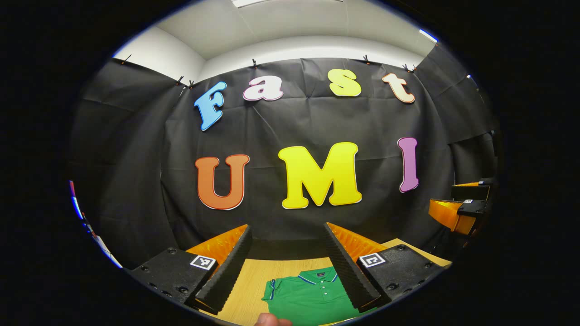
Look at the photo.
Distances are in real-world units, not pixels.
The Euclidean distance from the spot at (378, 193) to the spot at (273, 196) measures 46.5 centimeters.
The spot at (188, 151) lies at roughly 67.9 centimeters from the camera.
Between the spot at (385, 103) and the spot at (213, 83), the object deeper in the scene is the spot at (213, 83).
The distance from the camera to the spot at (311, 141) is 60.7 centimeters.
The spot at (378, 193) sits 54.6 centimeters from the camera.
In camera coordinates, the spot at (226, 103) has a depth of 74.0 centimeters.
The estimated depth of the spot at (273, 196) from the camera is 57.0 centimeters.
